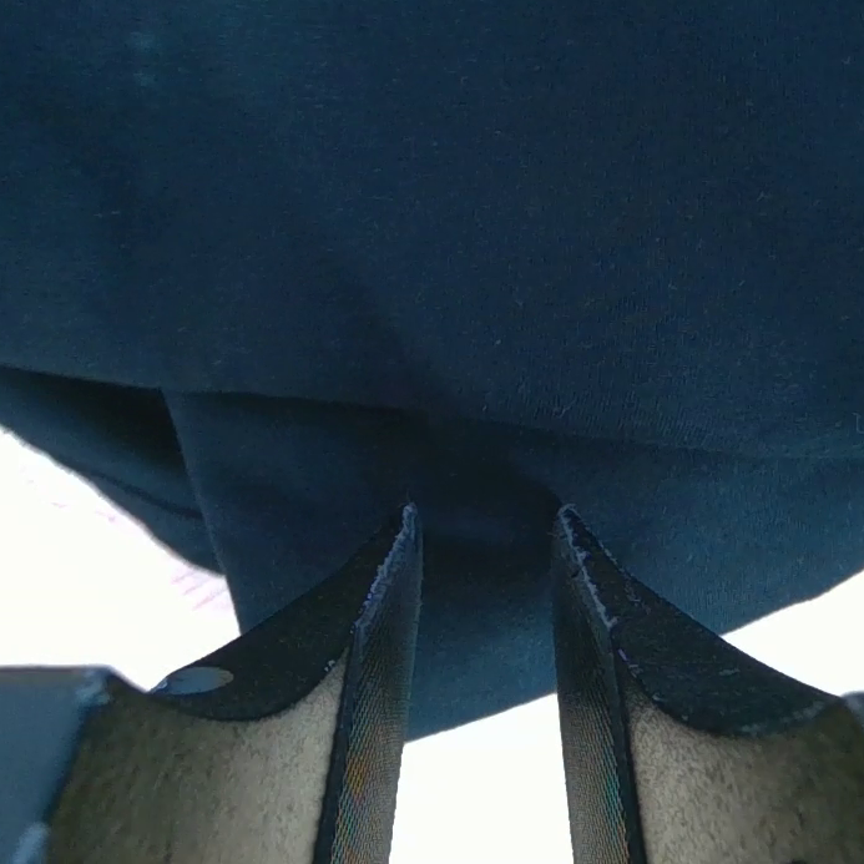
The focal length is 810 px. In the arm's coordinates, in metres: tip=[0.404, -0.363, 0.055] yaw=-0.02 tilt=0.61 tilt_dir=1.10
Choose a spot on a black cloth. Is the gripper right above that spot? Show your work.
Black cloth: pixel (524, 211)
Going straight down, the gripper lands at: (484, 526)
Gap right in the picture: about 0.003 m
Gap up in the picture: about 0.057 m
Picture right, in the arm's axes = (cos(yaw), sin(yaw)) = (cos(-0.02), sin(-0.02)) = (1.000, -0.020)
Picture up, in the arm's axes = (-sin(yaw), cos(yaw)) = (0.020, 1.000)
Move = gap right * picture right + gap up * picture up = 0.003 * (1.000, -0.020) + 0.057 * (0.020, 1.000) = (0.004, 0.057) m
New position = tip + move = (0.404, -0.363) + (0.004, 0.057) = (0.408, -0.306) m
Distance to move = sqrt(0.004^2 + 0.057^2) = 0.057 m
Lined up (within 0.02 m)? 0.057 >= 0.02, so no
